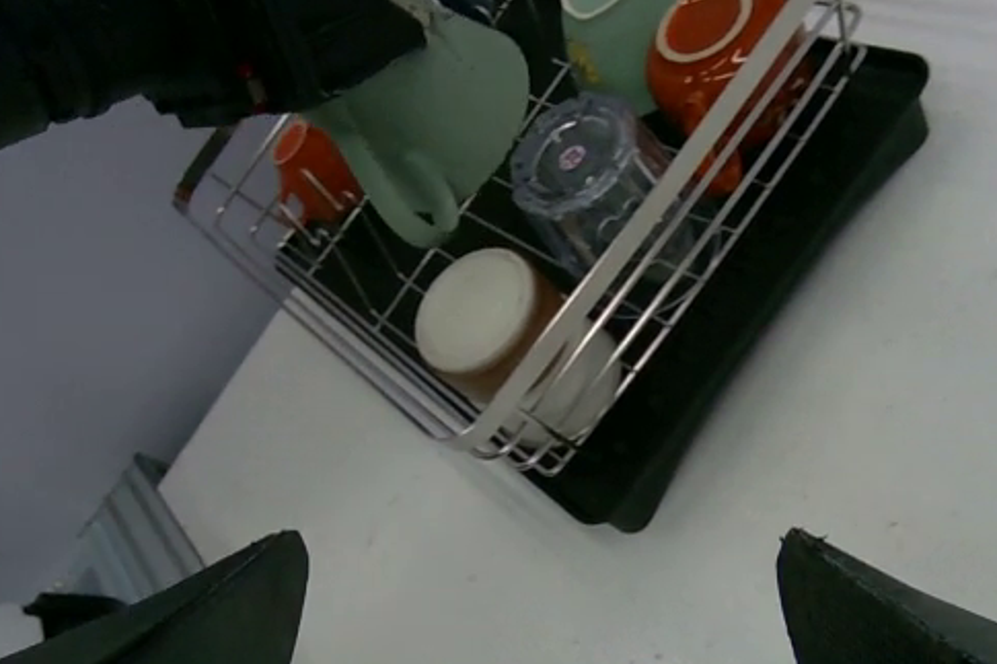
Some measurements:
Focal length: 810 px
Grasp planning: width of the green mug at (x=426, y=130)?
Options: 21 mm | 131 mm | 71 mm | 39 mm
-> 71 mm
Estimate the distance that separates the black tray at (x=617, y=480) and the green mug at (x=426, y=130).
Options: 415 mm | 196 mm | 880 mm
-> 196 mm
